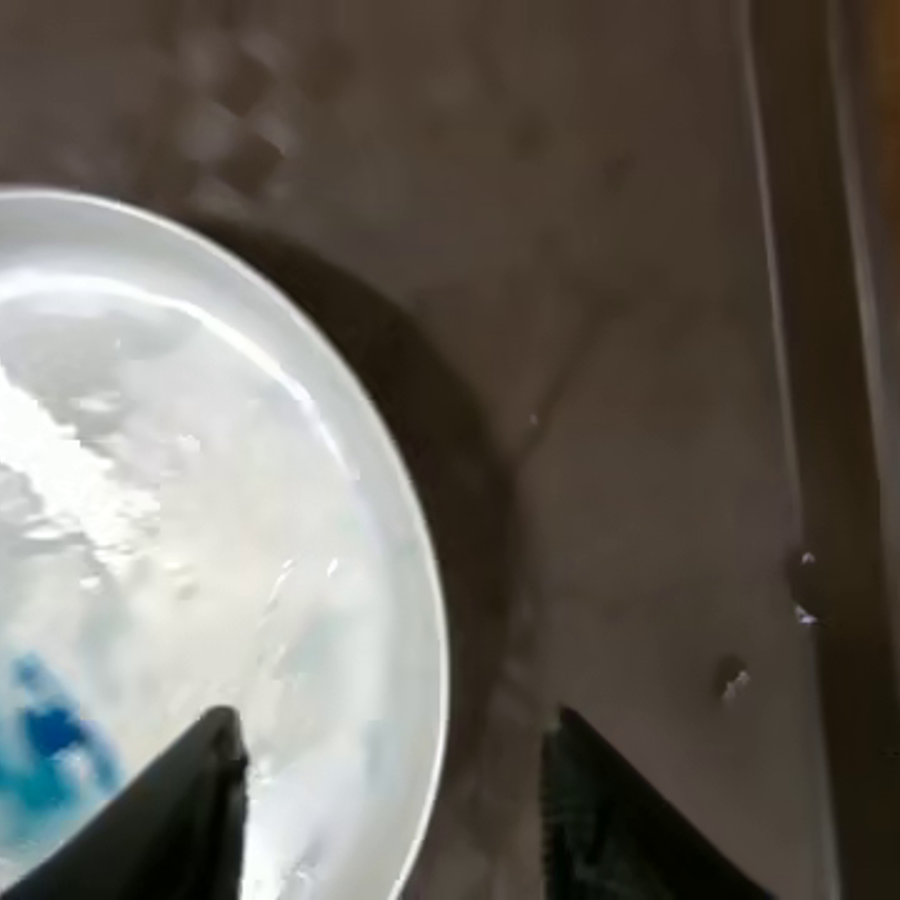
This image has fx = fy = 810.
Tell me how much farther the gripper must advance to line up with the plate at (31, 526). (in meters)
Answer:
0.088 m
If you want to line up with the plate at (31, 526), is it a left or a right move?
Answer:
left
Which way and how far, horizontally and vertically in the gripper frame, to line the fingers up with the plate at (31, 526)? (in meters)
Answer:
0.083 m left, then 0.022 m down
